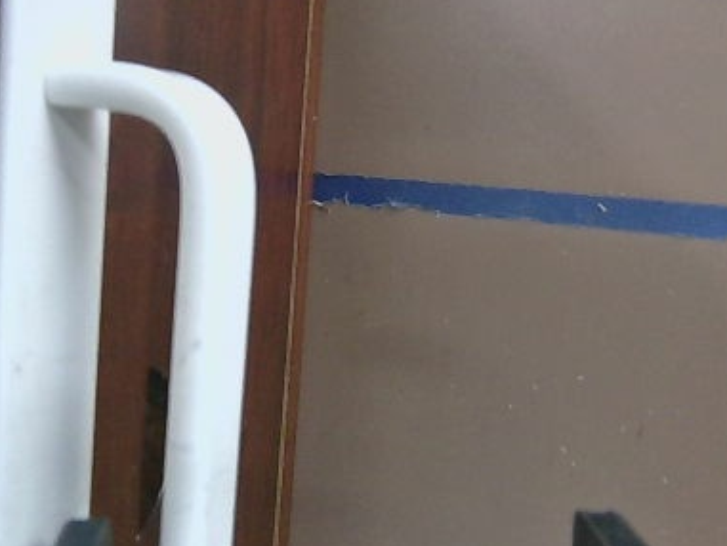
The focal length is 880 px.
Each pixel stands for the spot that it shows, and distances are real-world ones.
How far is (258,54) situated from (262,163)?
0.031m

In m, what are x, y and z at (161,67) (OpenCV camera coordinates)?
(-0.042, -0.042, 0.177)

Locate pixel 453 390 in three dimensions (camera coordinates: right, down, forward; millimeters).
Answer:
(28, 37, 289)

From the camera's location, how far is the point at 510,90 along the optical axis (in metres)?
0.273

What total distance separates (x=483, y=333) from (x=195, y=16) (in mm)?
142

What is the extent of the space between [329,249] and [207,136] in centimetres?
16.8

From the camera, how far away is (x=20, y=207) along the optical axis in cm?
12.8

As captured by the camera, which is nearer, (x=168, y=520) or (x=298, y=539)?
(x=168, y=520)

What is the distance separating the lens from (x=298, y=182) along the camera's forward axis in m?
0.278

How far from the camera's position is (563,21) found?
26.7 cm

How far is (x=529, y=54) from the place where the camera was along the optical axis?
10.64 inches

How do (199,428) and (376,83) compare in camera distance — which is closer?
(199,428)

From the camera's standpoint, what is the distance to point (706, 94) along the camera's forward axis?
0.259 metres

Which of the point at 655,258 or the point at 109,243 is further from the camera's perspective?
the point at 655,258

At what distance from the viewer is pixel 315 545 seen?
0.307m

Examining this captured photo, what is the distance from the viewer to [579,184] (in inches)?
10.68

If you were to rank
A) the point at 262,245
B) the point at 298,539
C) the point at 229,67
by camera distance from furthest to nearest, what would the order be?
the point at 298,539
the point at 262,245
the point at 229,67

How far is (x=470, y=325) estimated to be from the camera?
285 mm

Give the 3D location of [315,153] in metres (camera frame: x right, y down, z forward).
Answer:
(-0.016, -0.040, 0.291)

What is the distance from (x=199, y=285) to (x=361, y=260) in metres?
0.165

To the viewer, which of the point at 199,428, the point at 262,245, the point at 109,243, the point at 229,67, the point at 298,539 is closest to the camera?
the point at 199,428

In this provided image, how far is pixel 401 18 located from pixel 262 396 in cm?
12.6

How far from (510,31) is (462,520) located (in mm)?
155
